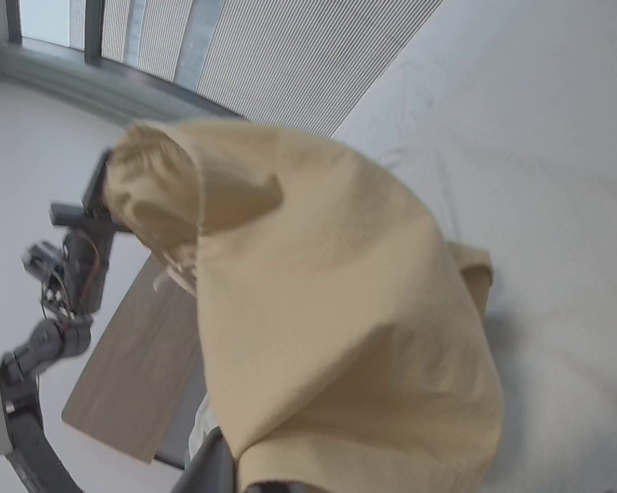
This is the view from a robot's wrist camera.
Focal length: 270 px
The point at (x=184, y=432) vs the point at (x=35, y=121): is the first one nearer the camera? (yes/no)
Yes.
What distance is there between the point at (x=19, y=185) and the point at (x=44, y=202)? A rough figure will do.
22 centimetres.
For this photo, is the point at (x=44, y=202) or the point at (x=423, y=185) closer to the camera?
The point at (x=423, y=185).
what is distance of the point at (x=19, y=185) to the camera
A rough figure will do.
91 centimetres.
In this picture, how far from the camera is the point at (x=0, y=165)? A rough figure will do.
88 centimetres.
